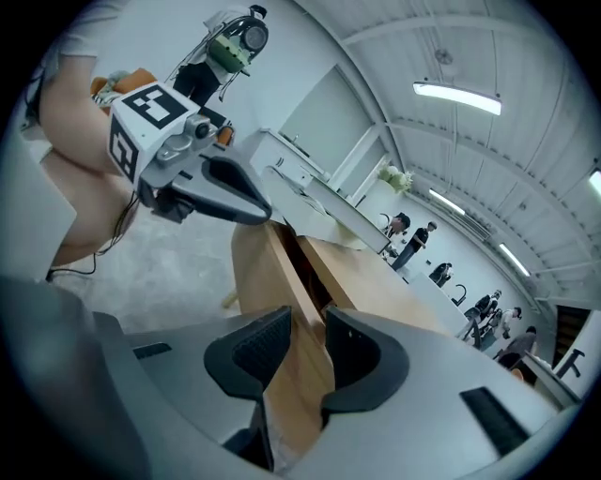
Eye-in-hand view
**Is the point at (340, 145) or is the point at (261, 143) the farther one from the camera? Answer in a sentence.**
Of the point at (340, 145) and the point at (261, 143), the more distant from the viewpoint is the point at (340, 145).

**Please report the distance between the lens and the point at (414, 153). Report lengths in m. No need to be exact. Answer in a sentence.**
The image puts the point at (414, 153) at a depth of 2.8 meters.

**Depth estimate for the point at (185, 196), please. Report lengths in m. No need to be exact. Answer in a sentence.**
The z-distance from the camera to the point at (185, 196) is 0.1 meters.

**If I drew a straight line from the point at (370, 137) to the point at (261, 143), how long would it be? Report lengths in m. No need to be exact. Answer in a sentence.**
The distance of the point at (370, 137) from the point at (261, 143) is about 2.5 meters.

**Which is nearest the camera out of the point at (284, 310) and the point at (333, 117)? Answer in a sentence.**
Of the two, the point at (284, 310) and the point at (333, 117), the one nearest the camera is the point at (284, 310).

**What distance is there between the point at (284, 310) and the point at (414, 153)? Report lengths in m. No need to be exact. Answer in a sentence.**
Going straight from the point at (284, 310) to the point at (414, 153) covers 4.4 meters.

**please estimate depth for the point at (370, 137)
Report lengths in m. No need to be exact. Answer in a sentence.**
The camera sees the point at (370, 137) at a depth of 2.6 meters.

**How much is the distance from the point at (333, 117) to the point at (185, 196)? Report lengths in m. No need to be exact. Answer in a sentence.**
A straight line from the point at (333, 117) to the point at (185, 196) would be 3.1 meters long.

